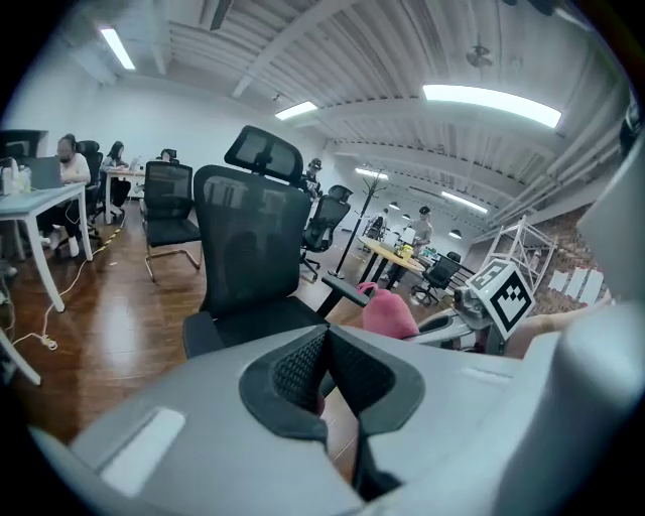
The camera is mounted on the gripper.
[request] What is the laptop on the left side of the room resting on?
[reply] The laptop is on a light-coloured table.
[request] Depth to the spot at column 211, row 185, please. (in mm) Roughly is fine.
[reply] 394 millimetres
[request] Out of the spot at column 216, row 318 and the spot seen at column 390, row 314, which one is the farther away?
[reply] The spot at column 216, row 318
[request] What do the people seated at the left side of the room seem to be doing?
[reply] Working at desks
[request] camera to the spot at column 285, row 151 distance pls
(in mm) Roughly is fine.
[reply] 560 millimetres
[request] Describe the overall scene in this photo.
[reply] A wide-angle view shows a bright, open workspace with white walls, a ribbed white ceiling with long lights, and a shiny brown wooden floor. Black office chairs stand around the room, and several people are sitting or standing near tables in the background. Grey gripper parts fill the foreground, with a pink object and a black-and-white square marker just beyond them.
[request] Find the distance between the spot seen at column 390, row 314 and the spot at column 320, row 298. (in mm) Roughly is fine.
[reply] 1588 millimetres
